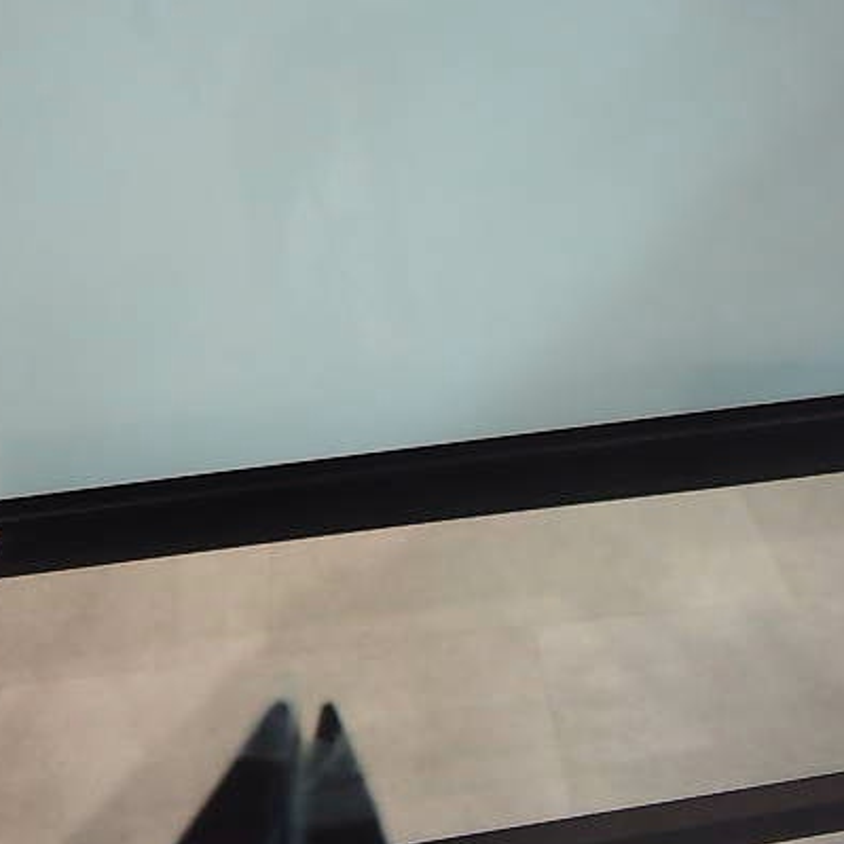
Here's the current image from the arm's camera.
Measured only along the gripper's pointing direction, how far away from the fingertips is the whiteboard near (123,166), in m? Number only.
0.378
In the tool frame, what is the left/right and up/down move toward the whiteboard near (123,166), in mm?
left 122, down 62
